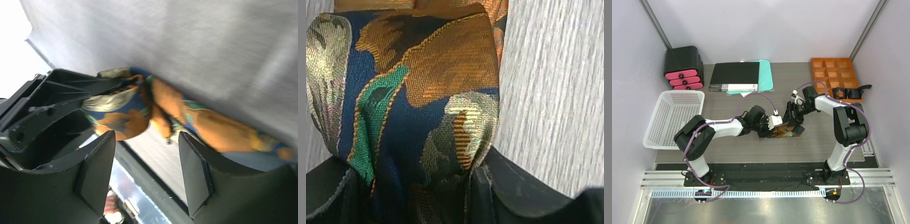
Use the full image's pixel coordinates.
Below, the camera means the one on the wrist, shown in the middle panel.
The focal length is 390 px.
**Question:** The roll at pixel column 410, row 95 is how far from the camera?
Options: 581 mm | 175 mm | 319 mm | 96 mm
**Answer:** 96 mm

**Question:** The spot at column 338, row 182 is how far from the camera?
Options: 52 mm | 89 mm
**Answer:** 89 mm

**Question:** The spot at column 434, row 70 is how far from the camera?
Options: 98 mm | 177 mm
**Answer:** 98 mm

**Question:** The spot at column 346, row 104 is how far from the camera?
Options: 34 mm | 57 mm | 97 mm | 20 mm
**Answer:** 97 mm

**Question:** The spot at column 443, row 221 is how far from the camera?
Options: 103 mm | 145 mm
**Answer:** 103 mm

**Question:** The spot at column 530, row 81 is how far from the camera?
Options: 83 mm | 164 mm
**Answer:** 164 mm

